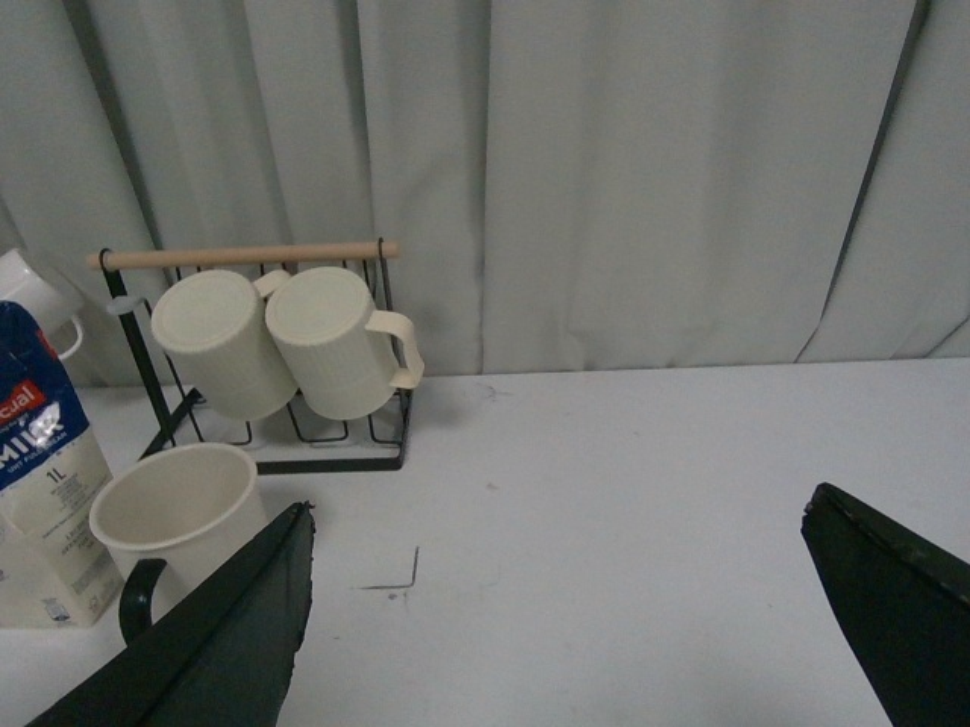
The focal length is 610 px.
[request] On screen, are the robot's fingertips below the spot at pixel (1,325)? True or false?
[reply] True
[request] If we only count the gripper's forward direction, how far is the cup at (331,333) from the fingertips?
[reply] 28.7 cm
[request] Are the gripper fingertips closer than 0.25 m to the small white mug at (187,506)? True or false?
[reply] False
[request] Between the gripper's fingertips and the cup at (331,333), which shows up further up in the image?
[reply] The cup at (331,333)
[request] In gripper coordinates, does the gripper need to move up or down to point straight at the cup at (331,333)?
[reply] Down
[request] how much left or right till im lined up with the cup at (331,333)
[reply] 11.3 cm to the left
